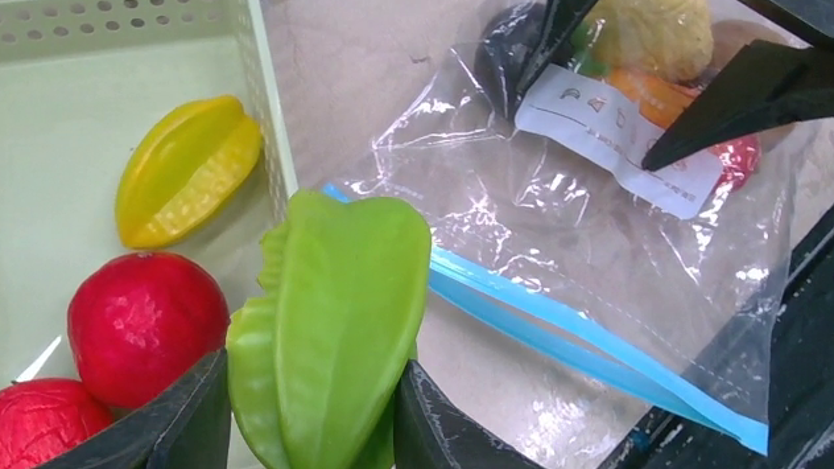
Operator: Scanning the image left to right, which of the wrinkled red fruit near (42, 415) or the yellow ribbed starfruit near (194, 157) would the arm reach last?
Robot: the yellow ribbed starfruit
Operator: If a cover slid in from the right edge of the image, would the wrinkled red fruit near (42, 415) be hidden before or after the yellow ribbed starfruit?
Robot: after
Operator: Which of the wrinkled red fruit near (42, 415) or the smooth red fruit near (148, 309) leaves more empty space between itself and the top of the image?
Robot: the wrinkled red fruit
